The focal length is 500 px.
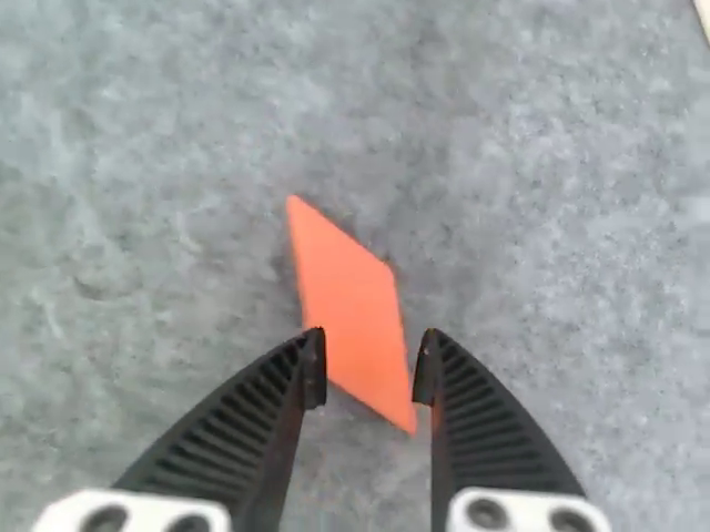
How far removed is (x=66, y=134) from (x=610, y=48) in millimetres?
187

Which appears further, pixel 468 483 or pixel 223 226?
pixel 223 226

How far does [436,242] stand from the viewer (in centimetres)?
16.5

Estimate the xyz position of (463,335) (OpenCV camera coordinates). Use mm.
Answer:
(37, 25, 165)

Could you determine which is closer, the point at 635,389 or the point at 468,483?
the point at 468,483

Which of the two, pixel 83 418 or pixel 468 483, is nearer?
pixel 468 483

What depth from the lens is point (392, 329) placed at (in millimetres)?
155

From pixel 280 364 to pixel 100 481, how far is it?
6.4 centimetres

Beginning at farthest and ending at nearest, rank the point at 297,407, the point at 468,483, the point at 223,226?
1. the point at 223,226
2. the point at 297,407
3. the point at 468,483

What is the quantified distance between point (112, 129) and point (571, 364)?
16.3 centimetres

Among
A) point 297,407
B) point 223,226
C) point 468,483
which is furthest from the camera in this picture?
point 223,226

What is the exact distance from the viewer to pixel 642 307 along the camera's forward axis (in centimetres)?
18.5

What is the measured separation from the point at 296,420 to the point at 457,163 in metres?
0.102

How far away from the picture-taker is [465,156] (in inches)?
6.70

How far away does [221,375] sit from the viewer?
144mm

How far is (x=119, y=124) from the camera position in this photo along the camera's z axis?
139 millimetres

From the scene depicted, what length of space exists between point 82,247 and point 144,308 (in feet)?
0.075

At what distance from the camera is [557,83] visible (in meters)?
0.182

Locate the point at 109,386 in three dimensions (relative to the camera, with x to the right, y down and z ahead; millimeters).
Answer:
(-64, 34, 136)

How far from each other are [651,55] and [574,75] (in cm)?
3.8

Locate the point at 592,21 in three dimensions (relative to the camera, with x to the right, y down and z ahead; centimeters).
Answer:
(9.0, -8.9, 18.8)

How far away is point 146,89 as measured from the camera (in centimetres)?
14.2

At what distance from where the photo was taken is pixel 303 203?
152 millimetres
